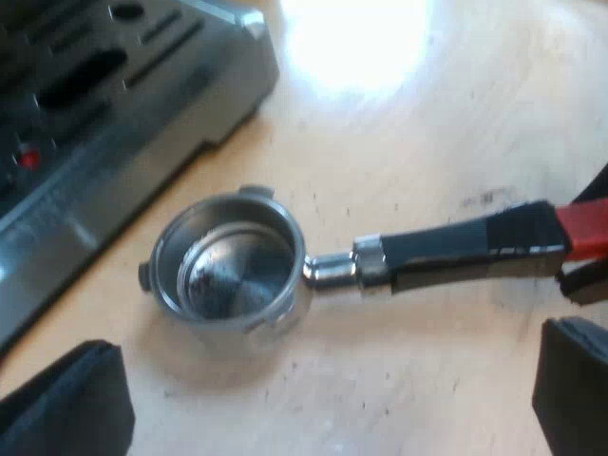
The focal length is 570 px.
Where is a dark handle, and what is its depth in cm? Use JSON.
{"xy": [520, 241], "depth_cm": 22.9}
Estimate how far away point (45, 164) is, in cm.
25.9
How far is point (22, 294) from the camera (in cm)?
24.2
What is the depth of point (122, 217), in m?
0.283
